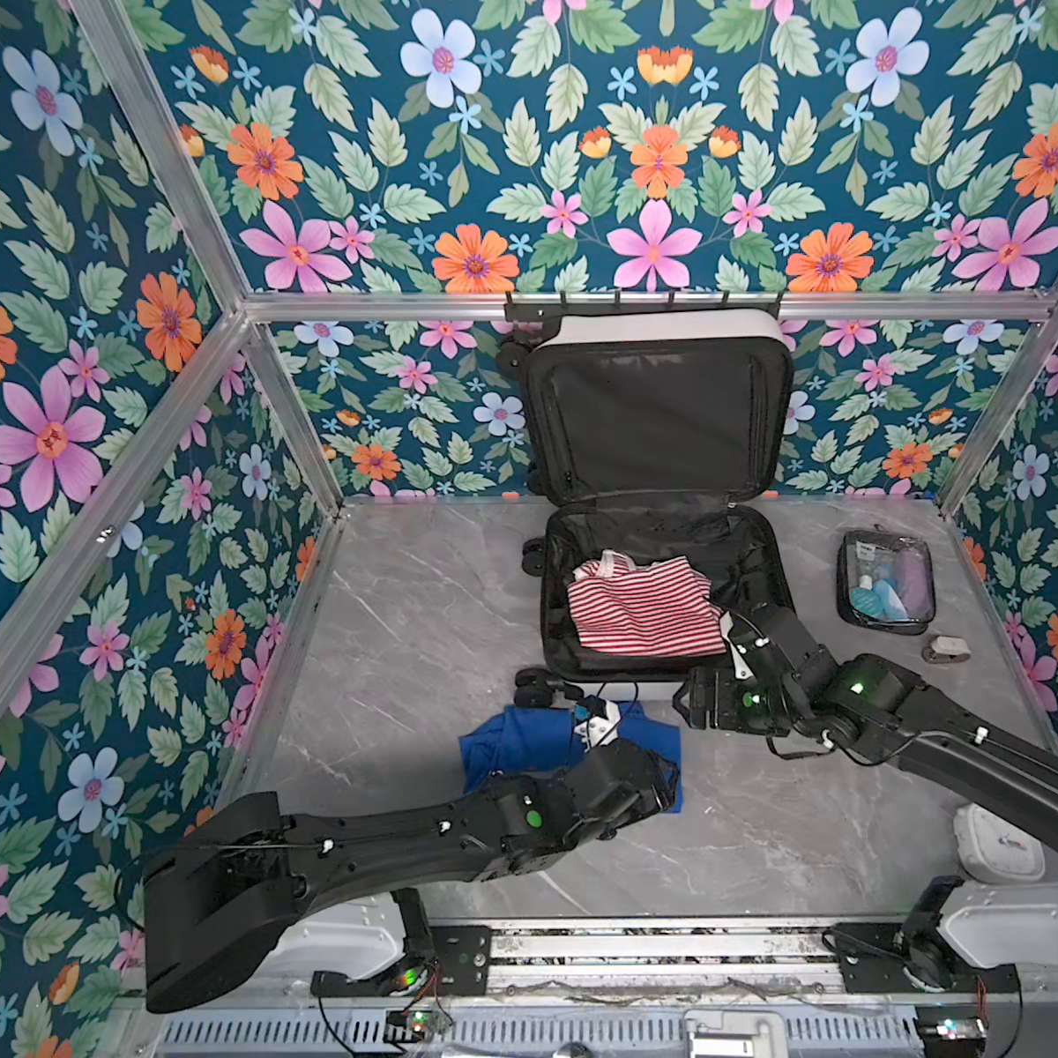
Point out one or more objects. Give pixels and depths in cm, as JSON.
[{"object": "clear toiletry pouch black trim", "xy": [885, 579], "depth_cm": 109.5}, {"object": "small grey white box", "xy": [943, 649], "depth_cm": 97.6}]
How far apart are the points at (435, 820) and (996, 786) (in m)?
0.433
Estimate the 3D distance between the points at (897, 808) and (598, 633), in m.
0.468
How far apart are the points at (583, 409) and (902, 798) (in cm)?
69.7
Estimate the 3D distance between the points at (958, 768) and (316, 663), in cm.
88.8
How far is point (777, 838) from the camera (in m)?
0.841
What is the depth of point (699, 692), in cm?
70.6
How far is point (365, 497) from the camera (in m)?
1.254
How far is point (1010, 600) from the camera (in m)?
1.089
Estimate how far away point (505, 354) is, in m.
0.899
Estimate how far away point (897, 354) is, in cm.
102.5
